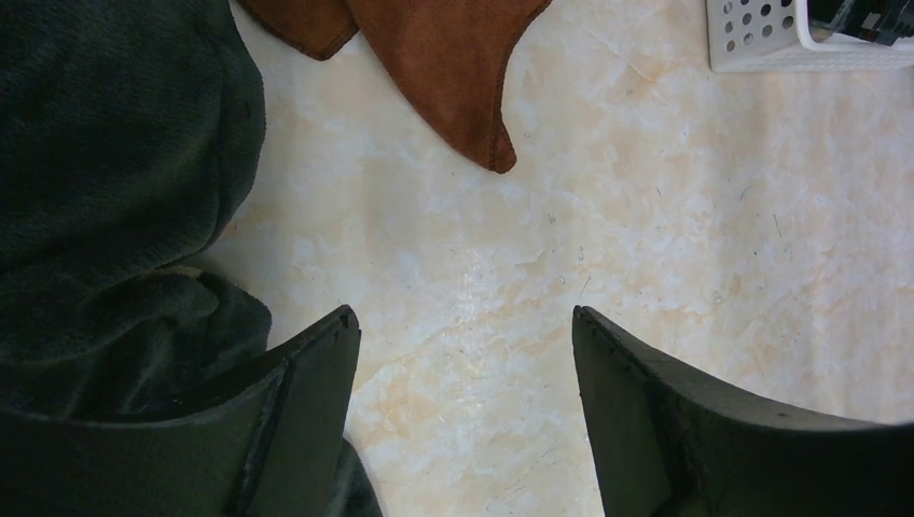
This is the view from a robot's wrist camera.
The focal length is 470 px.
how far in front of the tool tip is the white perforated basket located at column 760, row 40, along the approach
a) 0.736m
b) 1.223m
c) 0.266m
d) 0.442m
c

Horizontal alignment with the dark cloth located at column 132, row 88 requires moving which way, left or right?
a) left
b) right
a

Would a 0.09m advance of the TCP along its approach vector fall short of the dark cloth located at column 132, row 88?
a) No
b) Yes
a

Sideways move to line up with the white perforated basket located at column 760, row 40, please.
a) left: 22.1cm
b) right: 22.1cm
b

